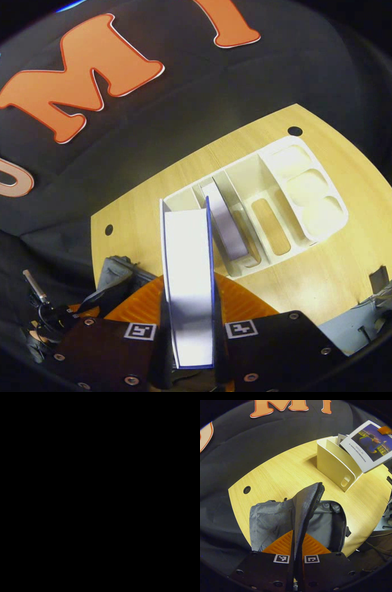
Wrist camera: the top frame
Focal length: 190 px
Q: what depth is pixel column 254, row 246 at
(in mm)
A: Somewhere near 446 mm.
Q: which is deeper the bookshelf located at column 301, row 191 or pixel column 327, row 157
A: Pixel column 327, row 157 is deeper.
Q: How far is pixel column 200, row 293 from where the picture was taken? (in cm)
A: Pixel column 200, row 293 sits about 10.6 cm away.
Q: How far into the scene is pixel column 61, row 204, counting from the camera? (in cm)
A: The camera is 65.5 cm from pixel column 61, row 204.
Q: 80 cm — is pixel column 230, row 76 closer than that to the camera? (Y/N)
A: Y
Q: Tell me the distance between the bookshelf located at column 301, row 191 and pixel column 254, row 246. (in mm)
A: Around 215 mm.
